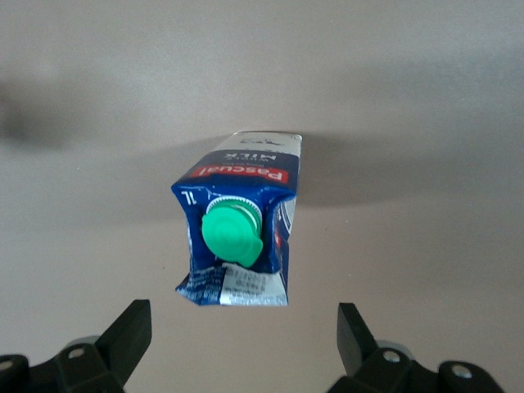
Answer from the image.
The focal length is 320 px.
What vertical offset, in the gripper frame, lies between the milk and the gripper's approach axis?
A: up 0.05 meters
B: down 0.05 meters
A: up 0.05 meters
